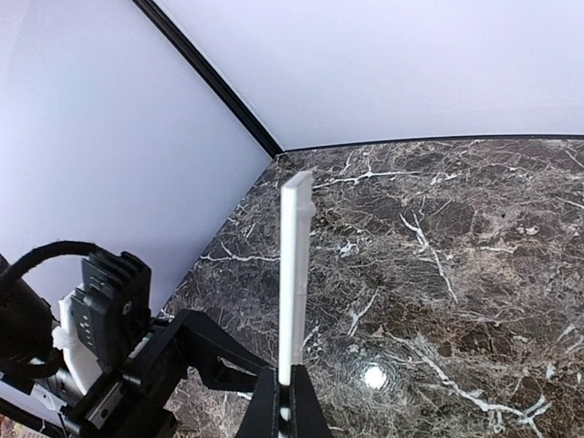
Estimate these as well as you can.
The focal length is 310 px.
> Length of the straight line joining the surface at column 203, row 193 and the surface at column 125, row 398? In centimeters, please. Leave out the unit.
67
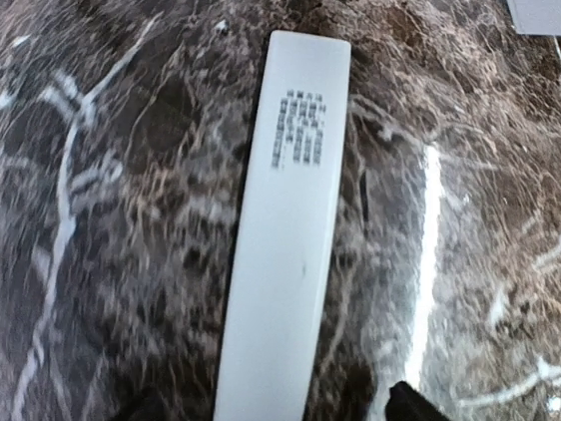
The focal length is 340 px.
> Length of the straight line joining the surface at column 84, row 37 and the surface at column 317, row 169? In centimeters, please. Leave out the unit.
11
